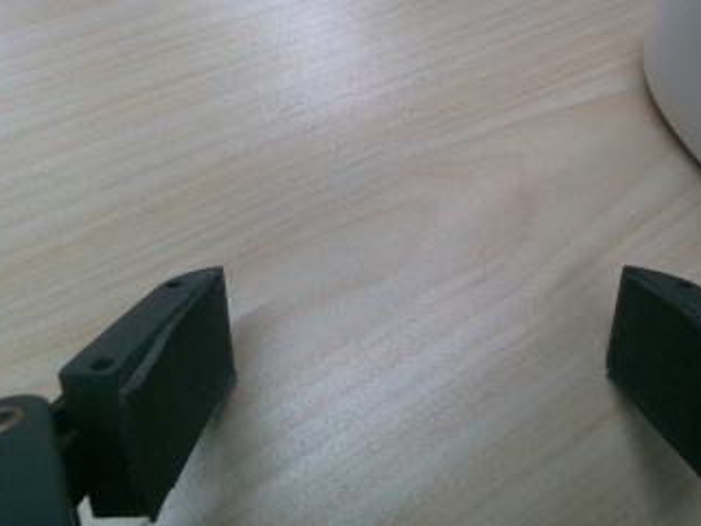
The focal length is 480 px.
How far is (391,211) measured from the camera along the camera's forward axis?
129 mm

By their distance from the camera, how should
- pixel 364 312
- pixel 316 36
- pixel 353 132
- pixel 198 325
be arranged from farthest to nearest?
pixel 316 36 > pixel 353 132 > pixel 364 312 > pixel 198 325

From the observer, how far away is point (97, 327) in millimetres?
116

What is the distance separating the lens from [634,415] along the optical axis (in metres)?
0.10

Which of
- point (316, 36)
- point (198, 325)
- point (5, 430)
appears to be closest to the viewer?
point (5, 430)

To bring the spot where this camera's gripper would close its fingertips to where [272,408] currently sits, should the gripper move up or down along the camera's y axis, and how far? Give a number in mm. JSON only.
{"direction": "down", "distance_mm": 25}

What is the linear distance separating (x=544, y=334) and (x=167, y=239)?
0.10 metres

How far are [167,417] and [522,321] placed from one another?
81mm

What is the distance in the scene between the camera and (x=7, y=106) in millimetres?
152

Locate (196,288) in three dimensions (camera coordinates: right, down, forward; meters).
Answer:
(-0.027, 0.004, 0.084)

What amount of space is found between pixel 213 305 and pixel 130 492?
0.03 metres

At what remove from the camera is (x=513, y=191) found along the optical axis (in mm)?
131

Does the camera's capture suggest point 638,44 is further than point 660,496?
Yes

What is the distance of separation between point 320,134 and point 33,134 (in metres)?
0.09

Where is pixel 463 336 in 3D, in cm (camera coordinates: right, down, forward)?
(2.7, 1.7, 11.2)

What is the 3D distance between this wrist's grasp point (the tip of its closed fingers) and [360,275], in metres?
0.01

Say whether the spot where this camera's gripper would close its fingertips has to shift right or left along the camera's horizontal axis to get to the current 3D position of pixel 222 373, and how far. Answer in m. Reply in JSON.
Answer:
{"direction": "left", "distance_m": 0.042}

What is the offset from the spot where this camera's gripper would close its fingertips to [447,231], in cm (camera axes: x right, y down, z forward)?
(1.1, -1.6, 1.2)

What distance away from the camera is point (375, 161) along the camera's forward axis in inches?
5.40

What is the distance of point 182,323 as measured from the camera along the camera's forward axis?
3.00 inches

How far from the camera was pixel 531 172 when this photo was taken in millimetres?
133

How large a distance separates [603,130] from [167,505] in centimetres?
15.1

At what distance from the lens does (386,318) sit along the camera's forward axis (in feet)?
0.38

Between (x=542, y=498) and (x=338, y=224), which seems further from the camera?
(x=338, y=224)

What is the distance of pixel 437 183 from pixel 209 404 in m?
0.08

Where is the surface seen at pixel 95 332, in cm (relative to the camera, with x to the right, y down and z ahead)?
(-6.1, 1.6, 11.6)
